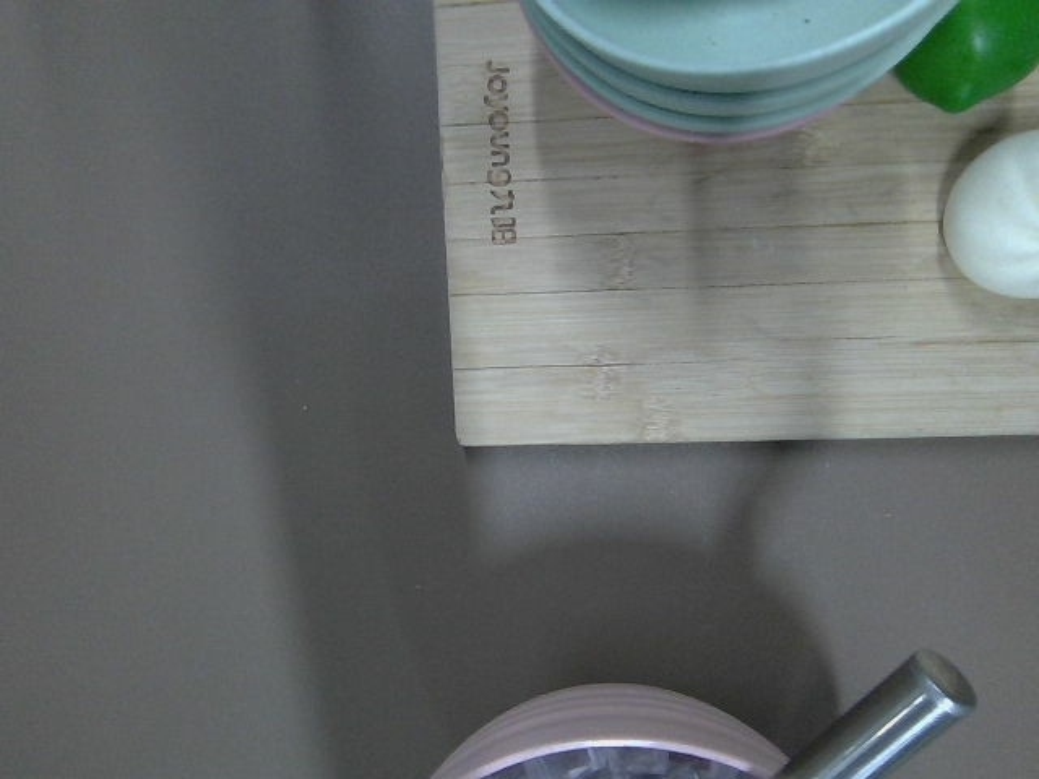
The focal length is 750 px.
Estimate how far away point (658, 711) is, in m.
0.271
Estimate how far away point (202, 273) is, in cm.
33.0
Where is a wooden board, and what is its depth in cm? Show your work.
Position in the image: (758, 291)
Edge pixels: (445, 222), (937, 222)
Size in the image = 937 - 445 = 492 px
Physical size: about 19.4 cm
Depth = focal length * physical size / size in the image = 750 * 19.4 / 492 = 29.6 cm
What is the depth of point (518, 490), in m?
0.335
